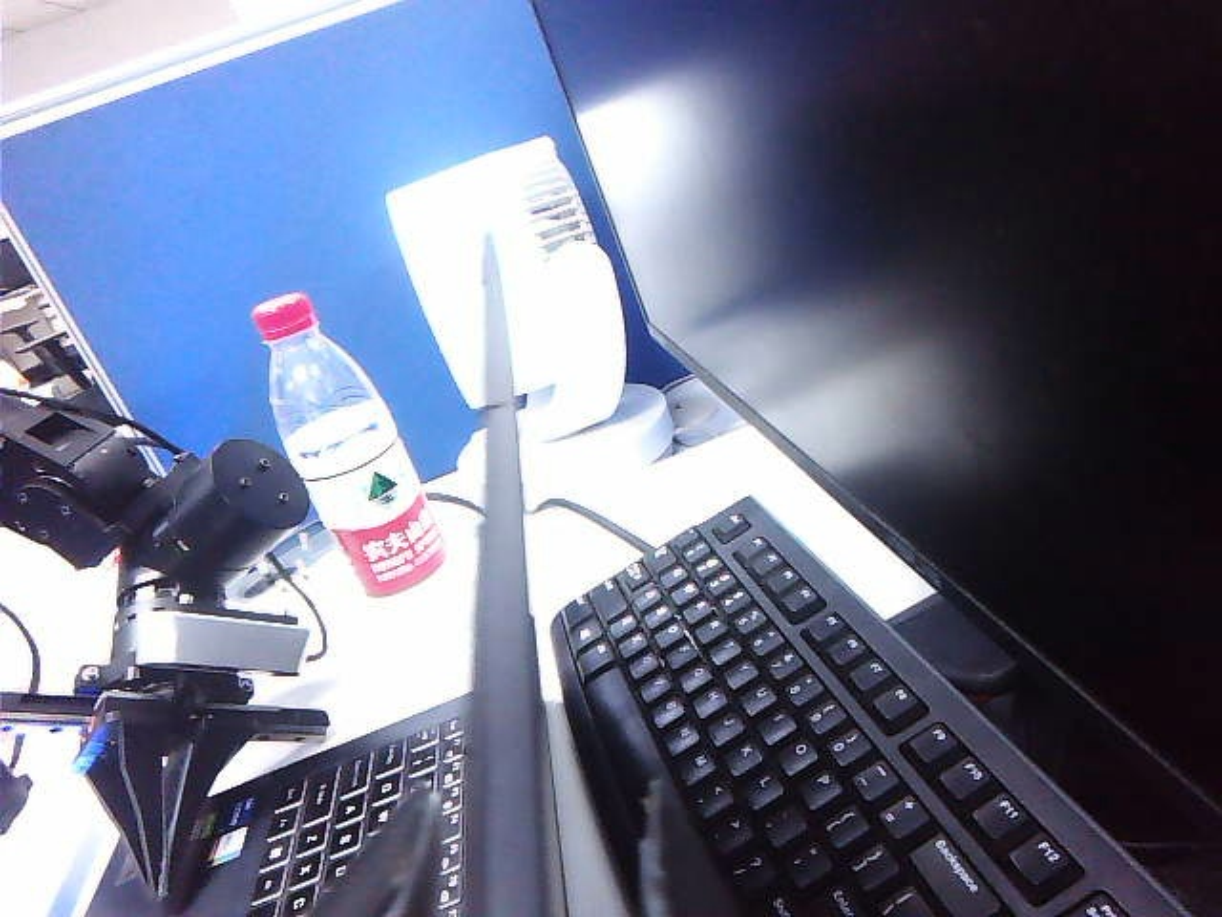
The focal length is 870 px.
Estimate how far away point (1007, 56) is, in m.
0.134
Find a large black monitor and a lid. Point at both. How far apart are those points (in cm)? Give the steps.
Large black monitor: at (923, 228), depth ~ 17.8 cm
Lid: at (281, 316), depth ~ 48.3 cm
Gap in the image plane ~ 25.2 cm
Depth gap = 48.3 - 17.8 = 30.5 cm
Total distance = sqrt(gap in the image plane**2 + depth gap**2) = sqrt(25.2**2 + 30.5**2) = 39.6 cm
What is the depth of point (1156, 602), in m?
0.152
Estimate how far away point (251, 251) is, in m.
0.775
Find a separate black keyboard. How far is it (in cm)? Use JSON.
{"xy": [842, 784], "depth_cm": 32.0}
